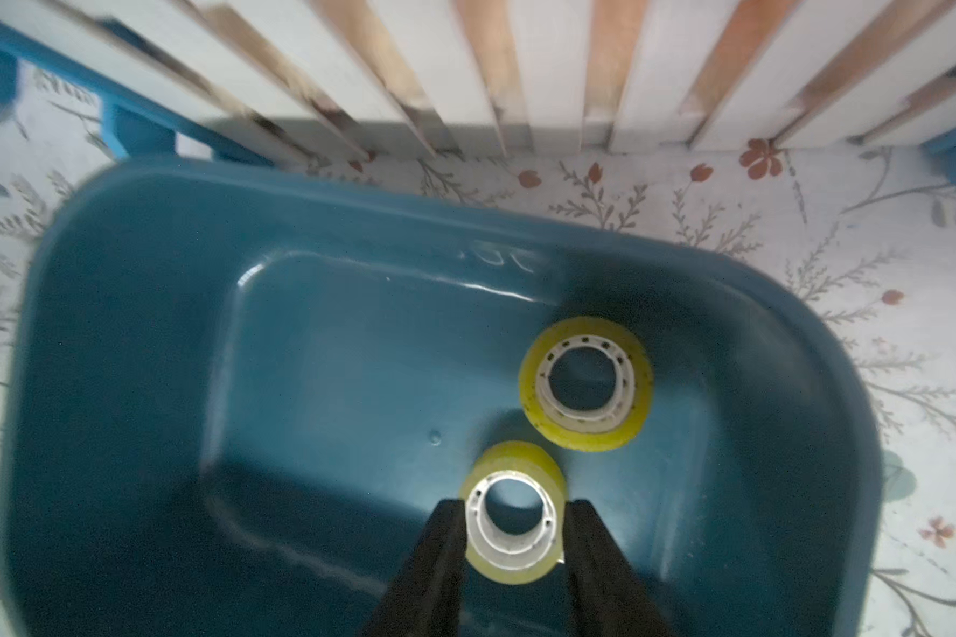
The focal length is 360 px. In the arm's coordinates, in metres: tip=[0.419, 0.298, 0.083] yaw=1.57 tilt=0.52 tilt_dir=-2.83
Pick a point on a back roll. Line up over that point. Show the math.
Back roll: pixel (586, 383)
Going straight down, the gripper lands at: (534, 459)
Offset right in the image ≈ 0.021 m
Offset up in the image ≈ 0.027 m
Image right, in the arm's axes = (cos(yaw), sin(yaw)) = (cos(1.57), sin(1.57)) = (0.001, 1.000)
Image up, in the arm's axes = (-sin(yaw), cos(yaw)) = (-1.000, 0.001)
Move = offset right × image right + offset up × image up = 0.021 × (0.001, 1.000) + 0.027 × (-1.000, 0.001) = (-0.027, 0.021) m
New position = tip + move = (0.419, 0.298) + (-0.027, 0.021) = (0.392, 0.319) m
Distance to move = √((-0.027)² + 0.021²) = 0.034 m
Lined up before the move (within 0.02 m)? 0.034 ≥ 0.02, so no
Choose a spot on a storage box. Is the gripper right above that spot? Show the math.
Storage box: pixel (335, 392)
Going straight down, the gripper lands at: (534, 459)
Offset right in the image ≈ -0.094 m
Offset up in the image ≈ 0.019 m
Image right, in the arm's axes = (cos(yaw), sin(yaw)) = (cos(1.57), sin(1.57)) = (0.001, 1.000)
Image up, in the arm's axes = (-sin(yaw), cos(yaw)) = (-1.000, 0.001)
Move = offset right × image right + offset up × image up = -0.094 × (0.001, 1.000) + 0.019 × (-1.000, 0.001) = (-0.019, -0.094) m
New position = tip + move = (0.419, 0.298) + (-0.019, -0.094) = (0.400, 0.204) m
Distance to move = √((-0.019)² + (-0.094)²) = 0.096 m
Lined up (within 0.02 m)? 0.096 ≥ 0.02, so no
